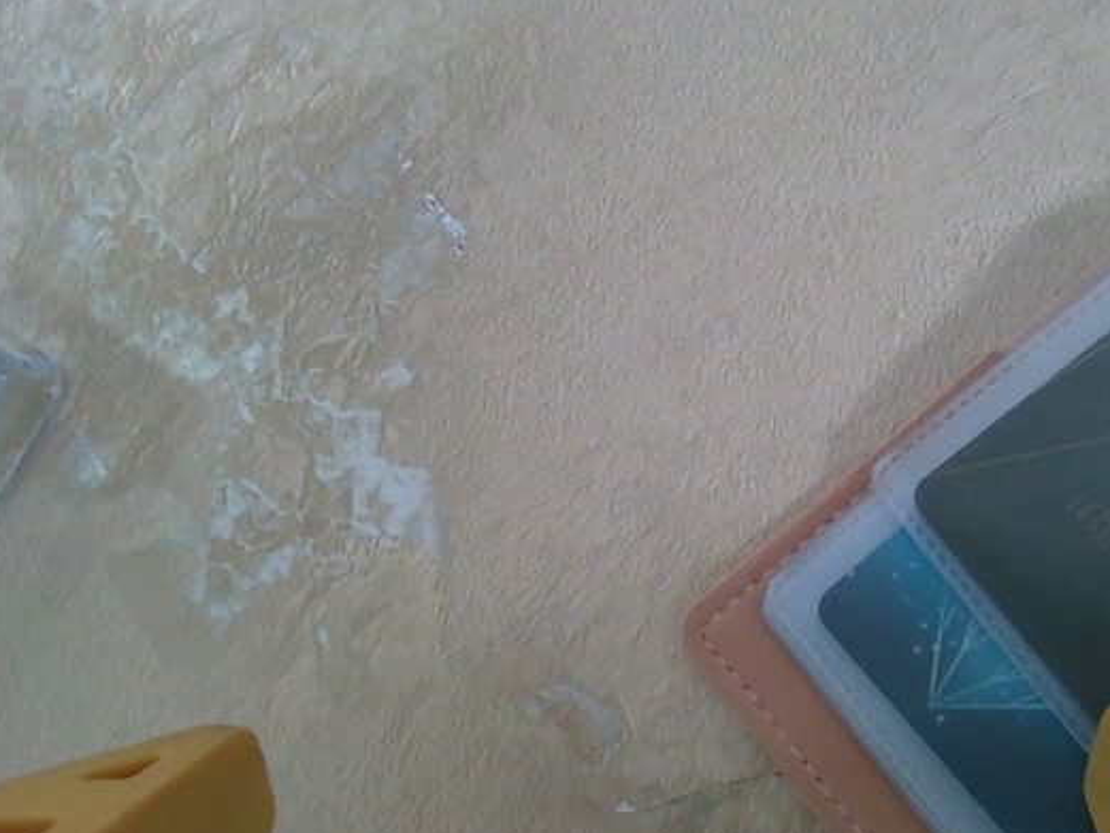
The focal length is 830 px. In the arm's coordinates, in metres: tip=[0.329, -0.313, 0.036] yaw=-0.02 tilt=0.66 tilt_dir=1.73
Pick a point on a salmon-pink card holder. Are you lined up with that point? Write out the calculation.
Salmon-pink card holder: pixel (738, 663)
Spot straight below the gripper: (688, 727)
Error right in the image ≈ 0.007 m
Error up in the image ≈ 0.008 m
Image right, in the arm's axes = (cos(yaw), sin(yaw)) = (cos(-0.02), sin(-0.02)) = (1.000, -0.020)
Image up, in the arm's axes = (-sin(yaw), cos(yaw)) = (0.020, 1.000)
Move = error right × image right + error up × image up = 0.007 × (1.000, -0.020) + 0.008 × (0.020, 1.000) = (0.007, 0.008) m
New position = tip + move = (0.329, -0.313) + (0.007, 0.008) = (0.336, -0.305) m
Length of the move = √(0.007² + 0.008²) = 0.011 m
Lined up (within 0.02 m)? 0.011 < 0.02, so yes
